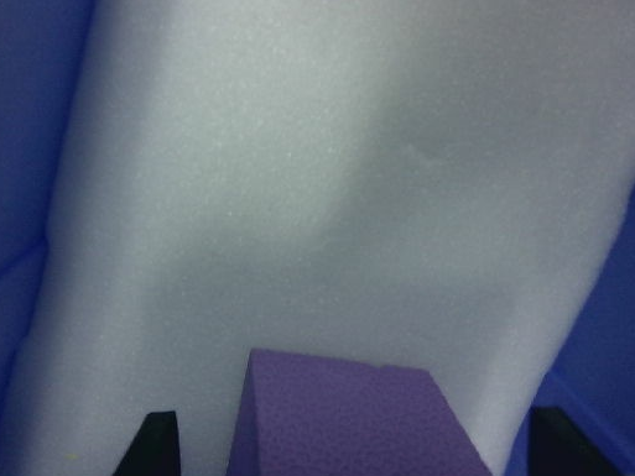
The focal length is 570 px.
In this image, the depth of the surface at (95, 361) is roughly 18.6 centimetres.
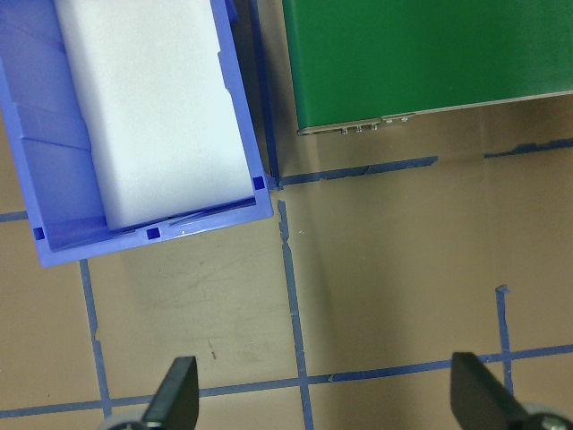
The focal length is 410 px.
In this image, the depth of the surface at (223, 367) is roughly 50.6 centimetres.
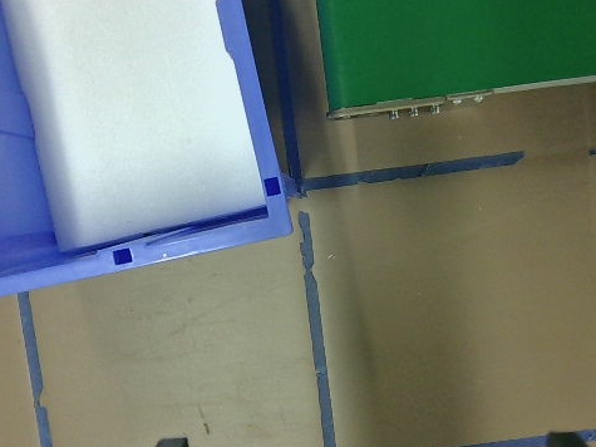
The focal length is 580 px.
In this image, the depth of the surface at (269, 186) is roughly 34.9 centimetres.
